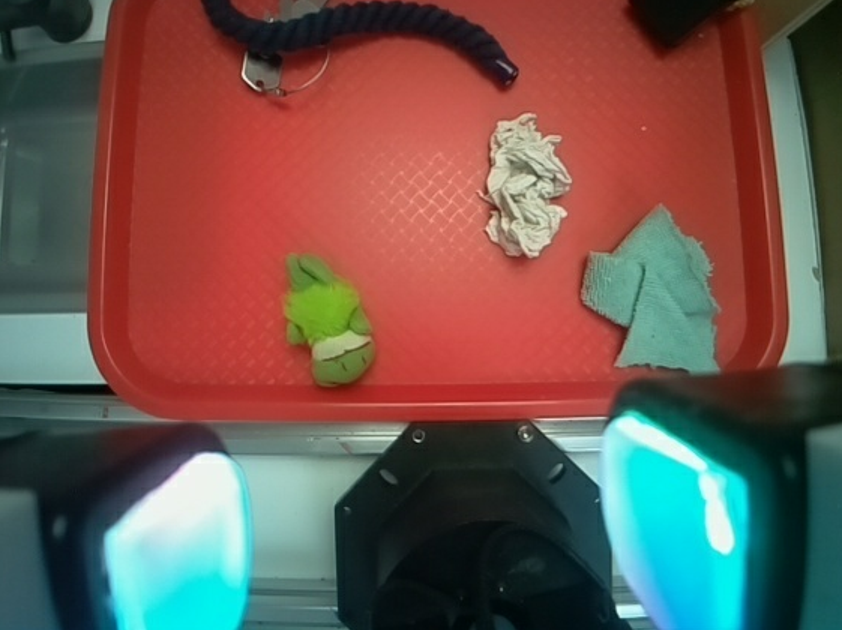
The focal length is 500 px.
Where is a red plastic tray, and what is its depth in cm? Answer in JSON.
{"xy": [425, 398], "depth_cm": 27.3}
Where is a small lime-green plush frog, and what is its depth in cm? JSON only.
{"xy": [329, 321], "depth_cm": 25.5}
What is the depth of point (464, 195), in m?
0.293
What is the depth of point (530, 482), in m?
0.252
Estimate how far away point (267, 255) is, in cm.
28.8
